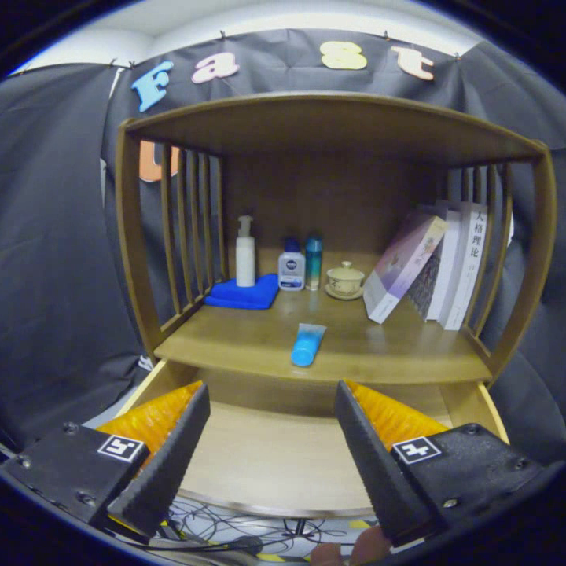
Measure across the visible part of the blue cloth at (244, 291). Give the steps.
True size ~ 14.5 cm
Edge pixels: (211, 291), (277, 291)
Apparent size = 277 - 211 = 66 px
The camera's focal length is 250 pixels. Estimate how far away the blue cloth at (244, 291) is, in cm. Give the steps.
Depth = focal length * true size / apparent size = 250 * 14.5 / 66 = 54.9 cm
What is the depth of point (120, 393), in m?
1.031
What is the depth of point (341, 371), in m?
0.320
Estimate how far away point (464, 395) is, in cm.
28.6
